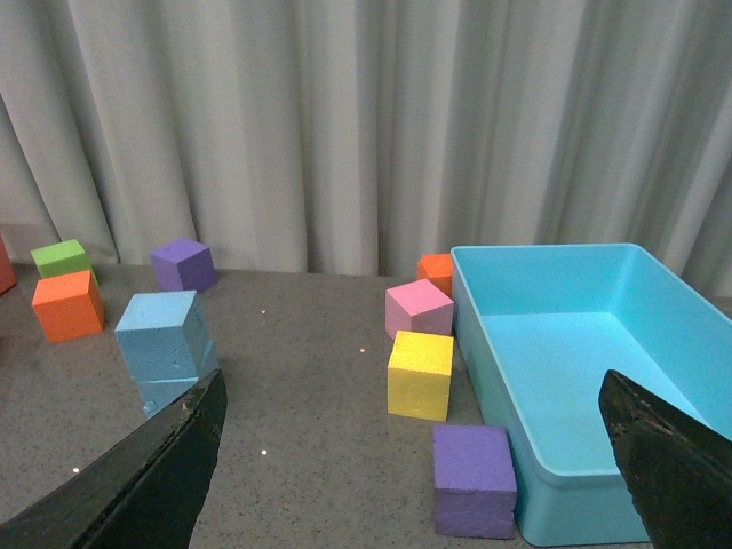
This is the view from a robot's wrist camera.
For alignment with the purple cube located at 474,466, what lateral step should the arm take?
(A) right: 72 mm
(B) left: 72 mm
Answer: (A) right: 72 mm
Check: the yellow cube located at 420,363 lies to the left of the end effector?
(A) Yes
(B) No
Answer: (B) No
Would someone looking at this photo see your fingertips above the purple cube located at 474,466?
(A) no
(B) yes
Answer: (B) yes
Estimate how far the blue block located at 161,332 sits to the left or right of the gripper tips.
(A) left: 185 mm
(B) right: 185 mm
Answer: (A) left: 185 mm
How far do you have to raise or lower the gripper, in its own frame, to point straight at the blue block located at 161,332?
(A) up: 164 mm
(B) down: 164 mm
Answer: (B) down: 164 mm
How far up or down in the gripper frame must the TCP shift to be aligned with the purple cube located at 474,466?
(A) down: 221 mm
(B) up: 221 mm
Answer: (A) down: 221 mm
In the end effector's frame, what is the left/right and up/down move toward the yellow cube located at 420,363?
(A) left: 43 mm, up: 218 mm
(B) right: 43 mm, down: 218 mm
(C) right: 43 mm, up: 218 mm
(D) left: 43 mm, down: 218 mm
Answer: (B) right: 43 mm, down: 218 mm
